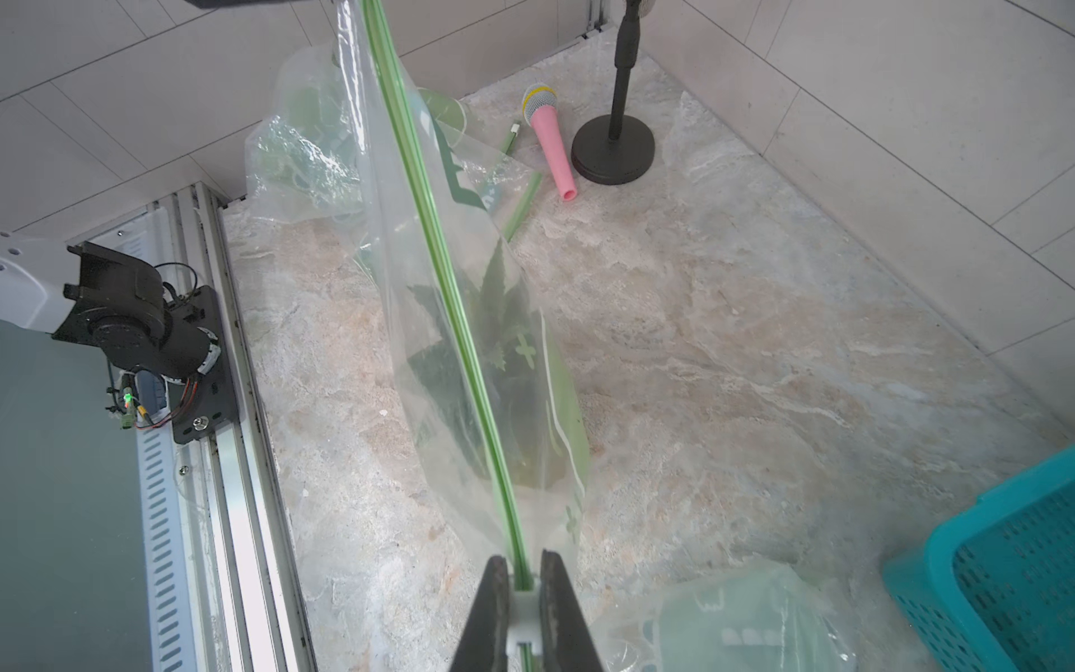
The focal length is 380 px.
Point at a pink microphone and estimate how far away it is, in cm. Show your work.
Location: (549, 139)
Endpoints: (534, 86), (559, 194)
Size in pixels = √((559 - 534)² + (194 - 86)²) = 111 px
Actual size ≈ 15.9 cm
Distance from the camera = focal length · actual size / size in pixels = 380 · 15.9 / 111 = 54.4 cm
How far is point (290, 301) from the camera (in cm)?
50.7
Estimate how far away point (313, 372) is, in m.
0.46
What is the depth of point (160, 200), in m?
0.61
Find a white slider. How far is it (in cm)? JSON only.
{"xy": [524, 611], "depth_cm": 8.1}
